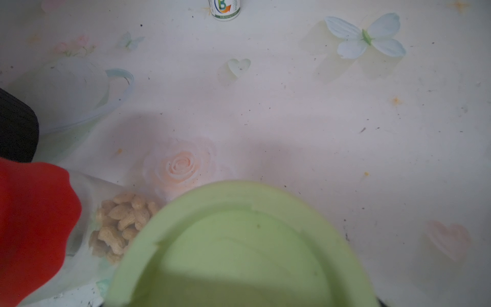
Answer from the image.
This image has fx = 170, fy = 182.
range to the red lid: 3 in
lateral gap from the jaws to the red lid: 4 in to the left
